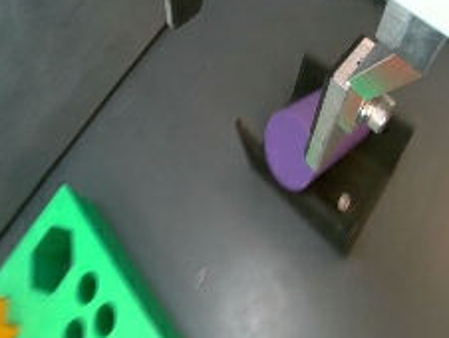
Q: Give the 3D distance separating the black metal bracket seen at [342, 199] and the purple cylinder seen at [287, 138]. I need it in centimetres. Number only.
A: 9.1
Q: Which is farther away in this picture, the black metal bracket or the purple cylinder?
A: black metal bracket
